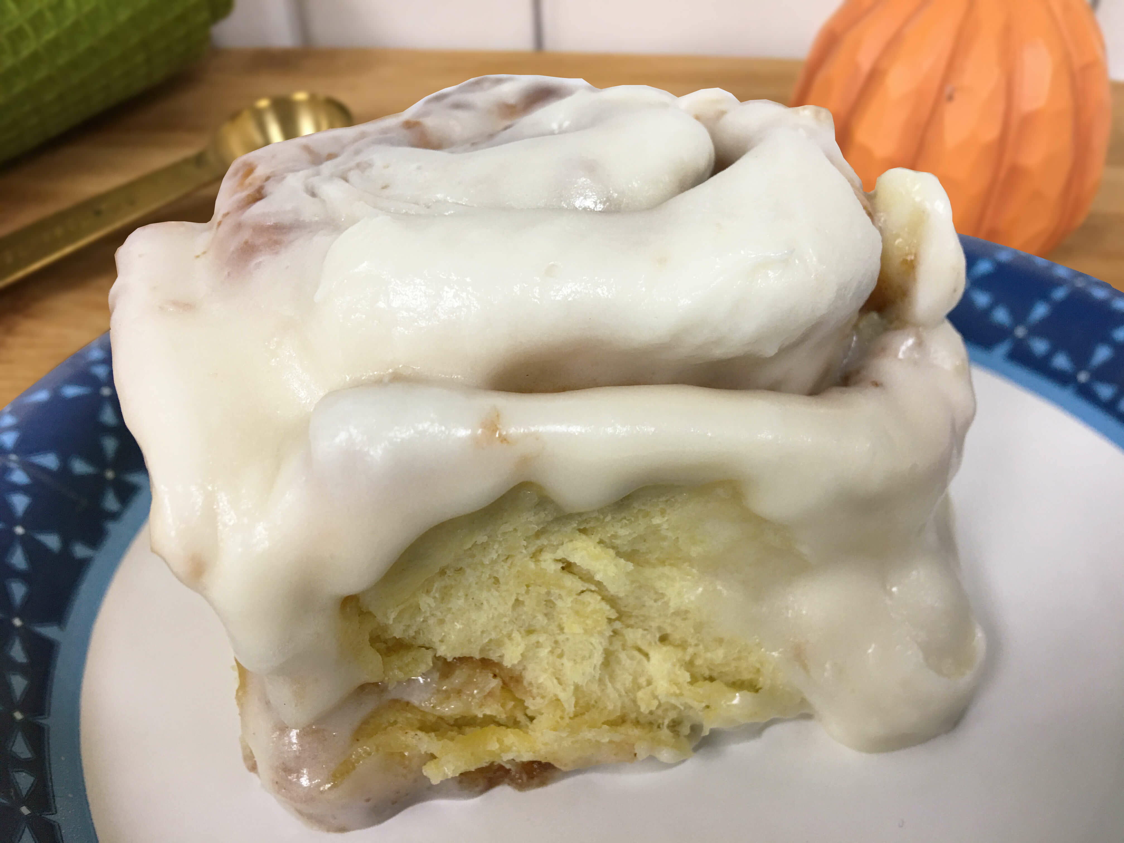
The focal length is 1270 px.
The z-distance from the camera to the swirl of dough is 132 mm.
The z-distance from the camera to the point at <381, 201> is 142 mm.
The z-distance from the camera to the point at <850, 218> is 136 mm.
The z-distance from the camera to the point at <407, 316> is 130 mm.
The z-distance from the camera to the point at <545, 289> is 130 mm.
The estimated distance from the swirl of dough at <604, 347> to the point at <850, 218> is 30 mm.
